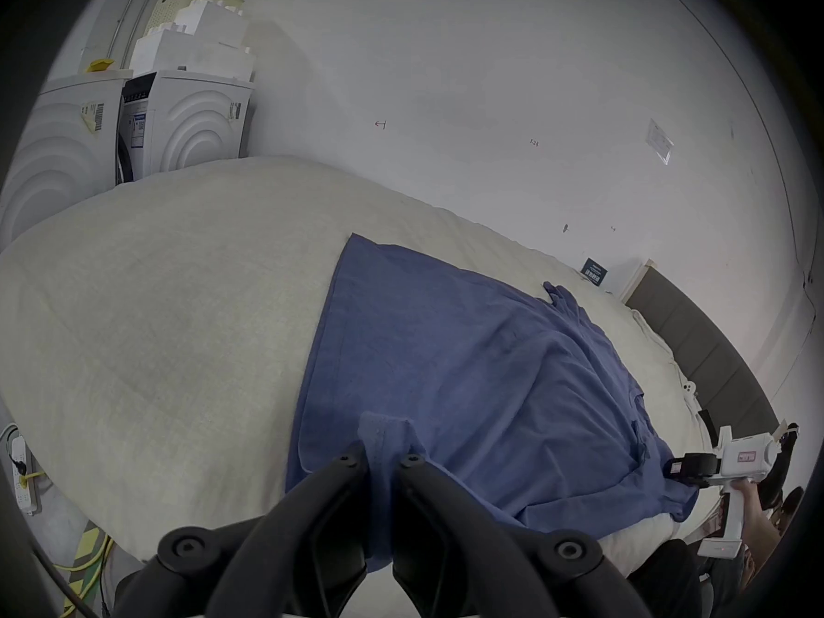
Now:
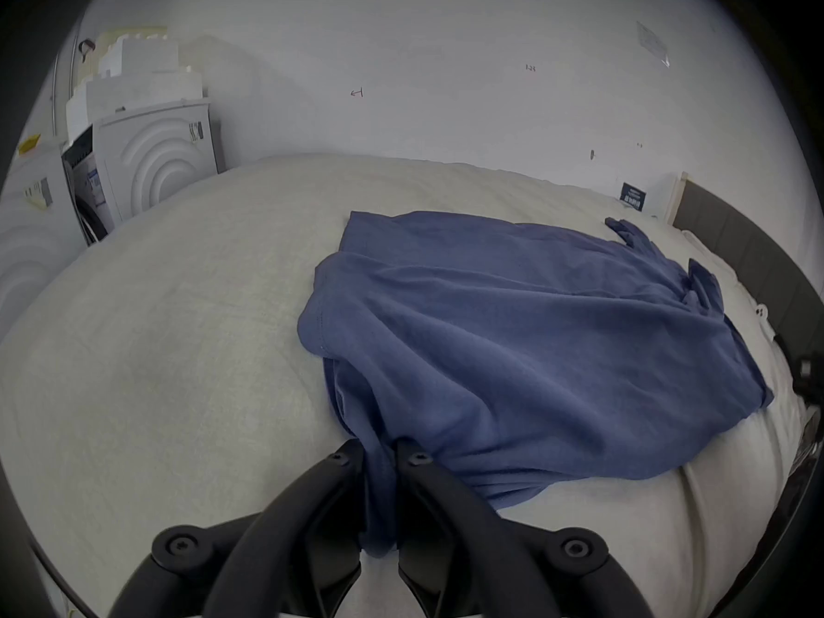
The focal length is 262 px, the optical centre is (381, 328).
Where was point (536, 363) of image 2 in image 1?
[435, 340]
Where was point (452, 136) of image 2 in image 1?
[447, 184]
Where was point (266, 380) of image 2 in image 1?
[289, 310]
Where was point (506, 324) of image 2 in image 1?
[424, 319]
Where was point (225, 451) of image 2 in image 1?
[263, 336]
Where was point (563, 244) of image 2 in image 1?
[489, 289]
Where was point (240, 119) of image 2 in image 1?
[274, 112]
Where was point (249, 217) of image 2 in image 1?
[275, 211]
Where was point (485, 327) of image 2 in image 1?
[412, 317]
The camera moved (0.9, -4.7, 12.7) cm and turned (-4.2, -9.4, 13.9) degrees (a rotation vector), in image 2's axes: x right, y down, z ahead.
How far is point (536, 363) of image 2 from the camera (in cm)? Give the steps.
Same point in image 1: (435, 340)
Lens distortion: too large to triangulate
Depth ≈ 13.9 cm
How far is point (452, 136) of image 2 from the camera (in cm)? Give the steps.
Same point in image 1: (447, 184)
Lens distortion: too large to triangulate
Depth ≈ 79.9 cm
